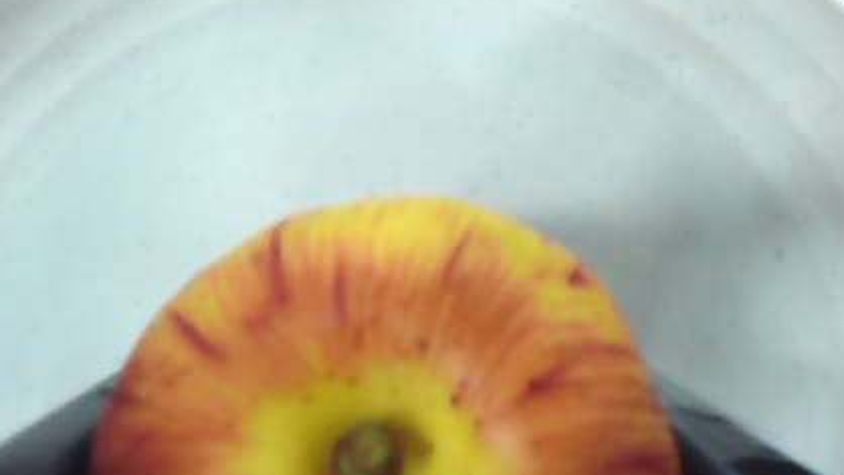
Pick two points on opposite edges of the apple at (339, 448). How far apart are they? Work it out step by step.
Real span ≈ 6.3 cm
Edges: (93, 448), (675, 448)
Span in the image = 675 - 93 = 582 px
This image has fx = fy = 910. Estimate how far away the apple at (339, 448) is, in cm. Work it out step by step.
Distance = focal length * real span / span in the image = 910 * 6.3 / 582 = 9.9 cm
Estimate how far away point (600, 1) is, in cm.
15.0
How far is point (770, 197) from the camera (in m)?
0.15
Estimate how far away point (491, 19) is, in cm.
15.8
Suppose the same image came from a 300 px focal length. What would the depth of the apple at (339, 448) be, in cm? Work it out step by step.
Distance = focal length * real span / span in the image = 300 * 6.3 / 582 = 3.2 cm
